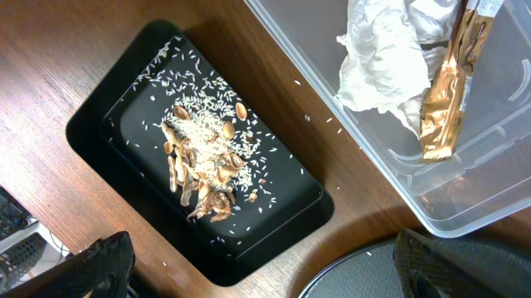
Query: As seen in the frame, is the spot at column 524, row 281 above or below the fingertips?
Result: below
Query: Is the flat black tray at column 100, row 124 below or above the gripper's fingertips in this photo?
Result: above
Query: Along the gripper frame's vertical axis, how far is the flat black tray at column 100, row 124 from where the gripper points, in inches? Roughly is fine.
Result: 2 down
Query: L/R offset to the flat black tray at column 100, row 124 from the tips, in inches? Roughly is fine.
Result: 8 to the left
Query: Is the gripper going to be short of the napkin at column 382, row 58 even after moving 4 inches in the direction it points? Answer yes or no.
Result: yes
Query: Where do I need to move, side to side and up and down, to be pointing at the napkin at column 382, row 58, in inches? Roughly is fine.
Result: 4 to the right, 2 up
